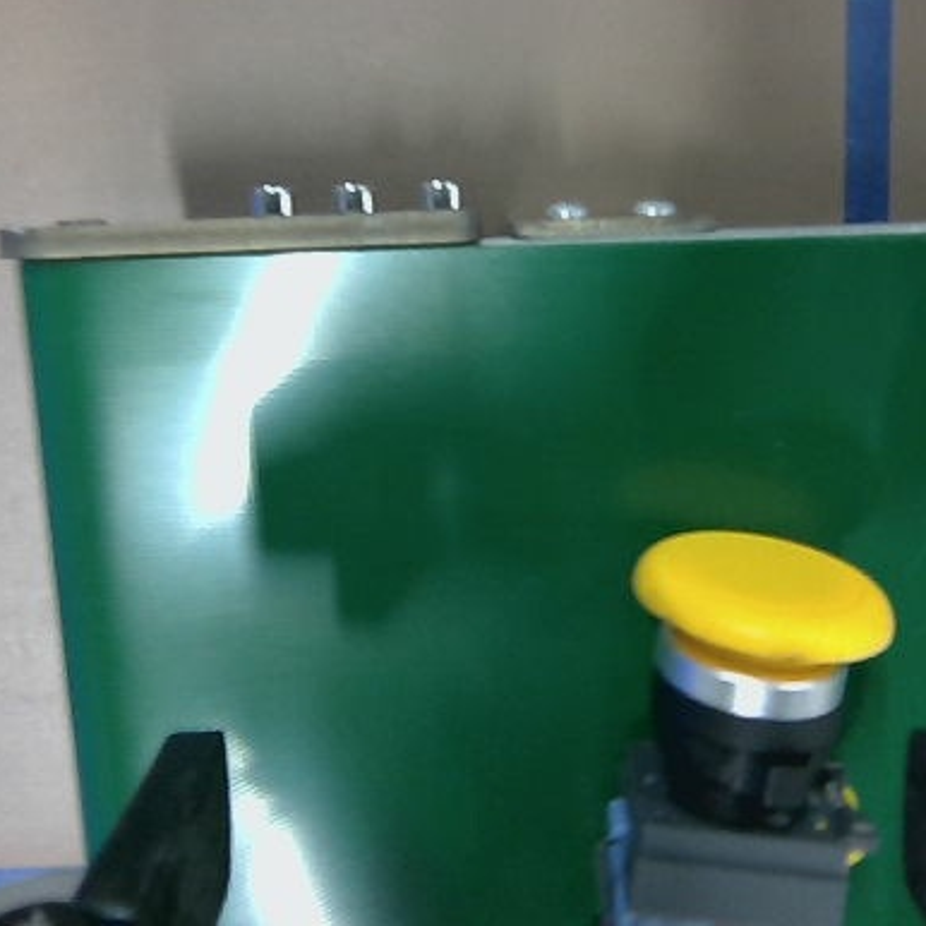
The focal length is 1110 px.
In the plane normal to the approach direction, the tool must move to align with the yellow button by 3.3 centimetres to the right and 1.4 centimetres up.
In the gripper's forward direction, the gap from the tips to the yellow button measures 2.6 centimetres.
